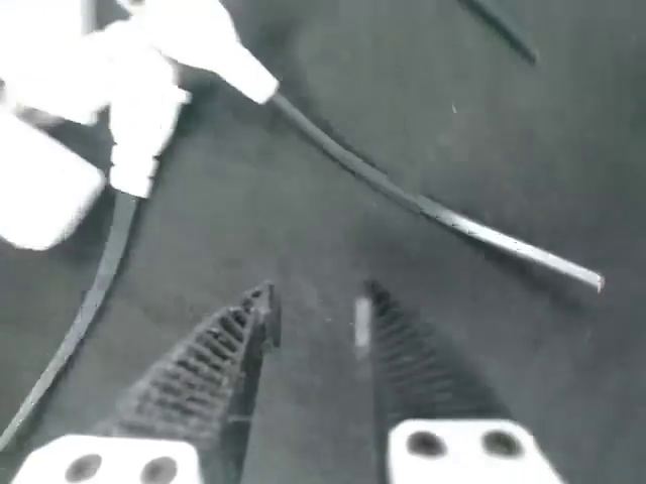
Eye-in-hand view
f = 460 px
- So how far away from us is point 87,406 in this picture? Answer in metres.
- The distance from the camera to point 87,406 comes out to 0.177 meters.
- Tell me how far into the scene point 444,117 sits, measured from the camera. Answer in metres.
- Along the camera's viewing axis, point 444,117 is 0.159 meters out.
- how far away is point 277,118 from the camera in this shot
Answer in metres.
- Measured from the camera, point 277,118 is 0.160 meters away.
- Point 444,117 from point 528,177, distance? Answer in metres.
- The actual distance between point 444,117 and point 528,177 is close to 0.037 meters.
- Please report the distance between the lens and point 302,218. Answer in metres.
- Point 302,218 is at a depth of 0.165 meters.
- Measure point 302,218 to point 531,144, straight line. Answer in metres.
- Point 302,218 and point 531,144 sit about 0.084 meters from each other.
